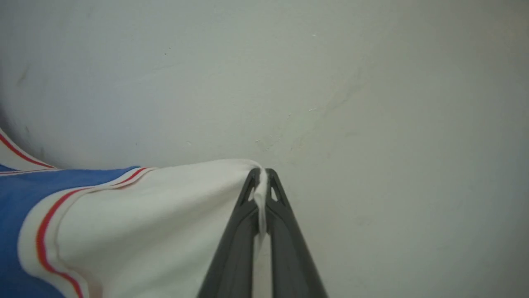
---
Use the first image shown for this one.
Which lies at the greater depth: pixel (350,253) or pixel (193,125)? pixel (350,253)
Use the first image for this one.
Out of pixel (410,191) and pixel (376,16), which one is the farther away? pixel (410,191)
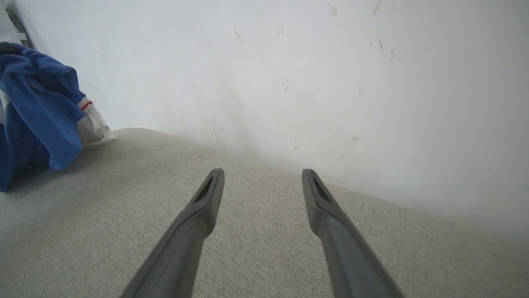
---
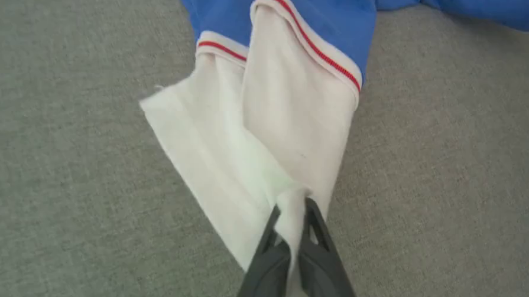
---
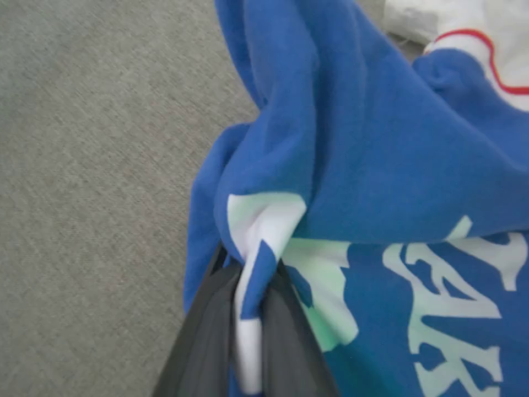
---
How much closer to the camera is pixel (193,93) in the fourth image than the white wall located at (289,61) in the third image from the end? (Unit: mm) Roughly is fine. 269 millimeters
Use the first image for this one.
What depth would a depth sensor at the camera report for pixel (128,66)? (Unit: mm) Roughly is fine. 166 millimeters
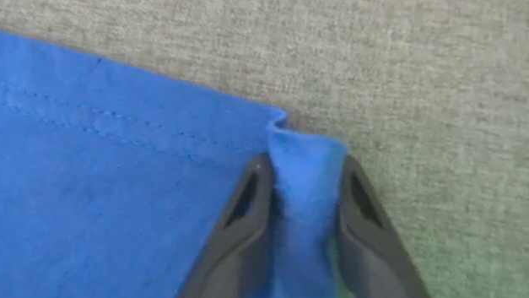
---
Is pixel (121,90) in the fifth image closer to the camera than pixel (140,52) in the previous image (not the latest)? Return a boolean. true
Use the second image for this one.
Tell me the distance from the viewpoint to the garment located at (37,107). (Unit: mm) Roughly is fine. 308 millimeters
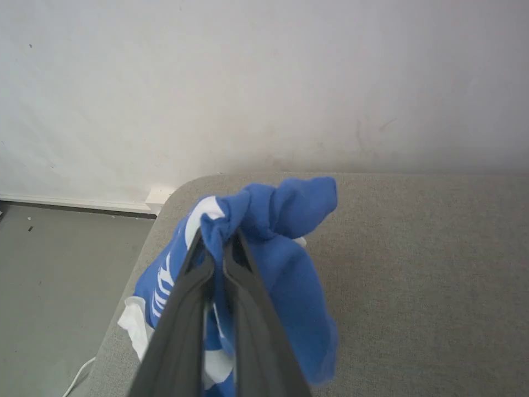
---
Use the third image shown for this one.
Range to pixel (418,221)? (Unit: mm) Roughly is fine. 179 millimeters
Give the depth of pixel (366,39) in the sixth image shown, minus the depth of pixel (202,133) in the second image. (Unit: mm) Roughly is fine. -330 millimeters
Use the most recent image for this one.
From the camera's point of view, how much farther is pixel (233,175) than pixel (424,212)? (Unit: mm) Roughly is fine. 127 millimeters
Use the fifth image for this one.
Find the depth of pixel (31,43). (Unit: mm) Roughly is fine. 105 millimeters
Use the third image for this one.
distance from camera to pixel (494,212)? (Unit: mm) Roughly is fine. 193 millimeters
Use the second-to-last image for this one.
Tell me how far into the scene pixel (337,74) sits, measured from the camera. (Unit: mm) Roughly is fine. 103 millimeters
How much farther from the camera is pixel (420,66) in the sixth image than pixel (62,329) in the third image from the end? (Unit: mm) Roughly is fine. 228 millimeters
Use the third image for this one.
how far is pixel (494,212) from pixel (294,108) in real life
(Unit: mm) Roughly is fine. 181 millimeters
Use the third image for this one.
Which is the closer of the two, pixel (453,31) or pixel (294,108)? pixel (294,108)
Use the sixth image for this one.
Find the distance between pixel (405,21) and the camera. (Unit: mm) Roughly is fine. 307 millimeters
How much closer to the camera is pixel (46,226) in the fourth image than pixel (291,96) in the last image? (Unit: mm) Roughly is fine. 297 millimeters
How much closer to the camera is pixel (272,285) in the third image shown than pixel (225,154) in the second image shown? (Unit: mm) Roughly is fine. 379 millimeters
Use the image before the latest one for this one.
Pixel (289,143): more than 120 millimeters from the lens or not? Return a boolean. false
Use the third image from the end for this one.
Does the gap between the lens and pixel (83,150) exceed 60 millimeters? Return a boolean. true
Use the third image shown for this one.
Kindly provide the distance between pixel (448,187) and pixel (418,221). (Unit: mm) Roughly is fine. 37 millimeters
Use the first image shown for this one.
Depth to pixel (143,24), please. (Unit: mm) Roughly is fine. 156 millimeters
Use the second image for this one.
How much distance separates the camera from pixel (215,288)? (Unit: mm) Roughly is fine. 190 millimeters
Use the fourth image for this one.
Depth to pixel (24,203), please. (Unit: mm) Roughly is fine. 124 millimeters
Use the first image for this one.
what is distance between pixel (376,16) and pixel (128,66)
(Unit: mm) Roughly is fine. 202 millimeters
